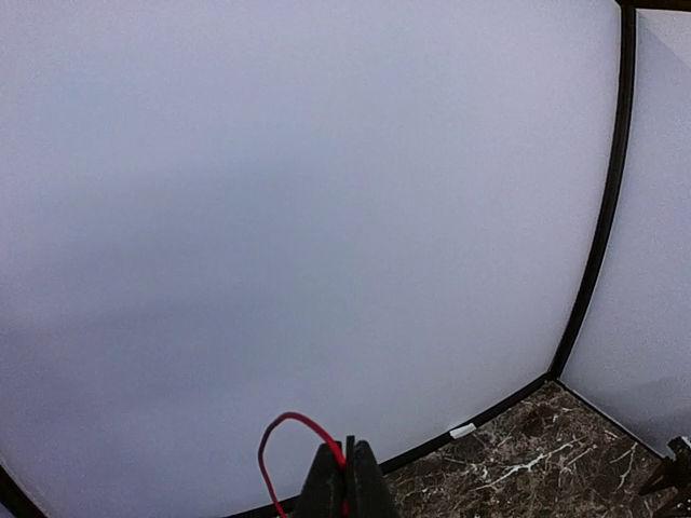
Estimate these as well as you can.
> Please tell me the depth of the spot at [471, 304] as seen from the camera. Give it in inches. A rough figure will do. Digits only.
23
> For this image, determine the depth of the spot at [319, 54]. Give it in inches. A rough figure will do. Digits only.
13
> what is distance of the spot at [378, 413] to the camera
Give it in inches. A rough figure will do. Digits only.
23
